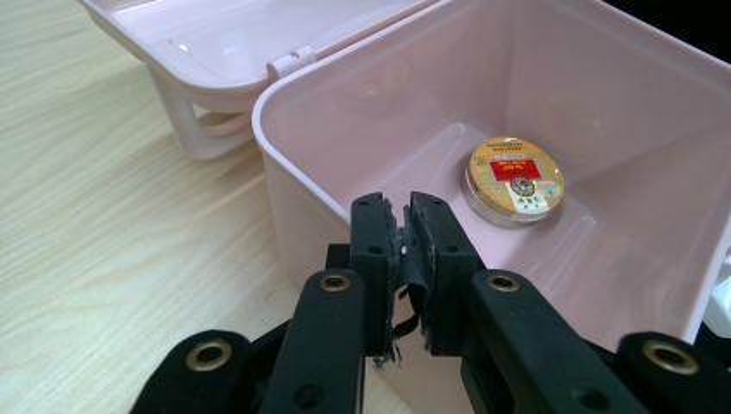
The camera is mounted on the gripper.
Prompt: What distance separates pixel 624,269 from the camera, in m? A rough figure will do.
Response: 0.26

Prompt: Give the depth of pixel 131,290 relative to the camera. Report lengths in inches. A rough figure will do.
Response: 9

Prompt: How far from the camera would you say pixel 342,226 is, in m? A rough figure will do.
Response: 0.10

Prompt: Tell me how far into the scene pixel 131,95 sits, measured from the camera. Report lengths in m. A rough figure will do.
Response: 0.30

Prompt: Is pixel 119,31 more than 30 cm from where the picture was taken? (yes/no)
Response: No

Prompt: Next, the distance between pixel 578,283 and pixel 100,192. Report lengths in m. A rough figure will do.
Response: 0.33

